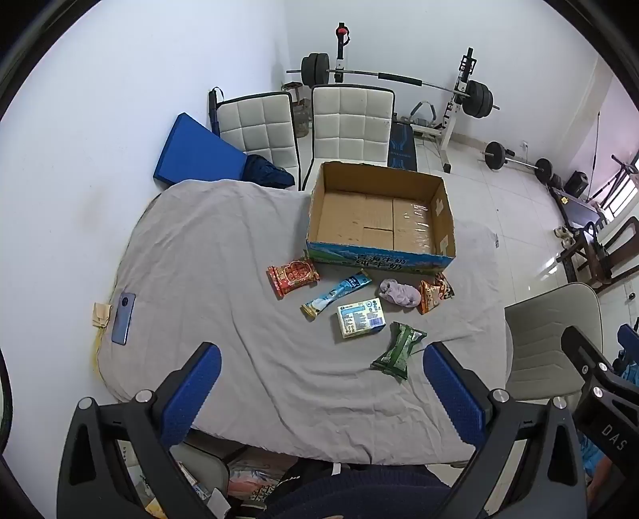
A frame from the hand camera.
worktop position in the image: column 224, row 280
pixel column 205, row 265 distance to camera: 22.5 inches
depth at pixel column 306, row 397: 17.3 inches
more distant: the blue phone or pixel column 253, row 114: pixel column 253, row 114
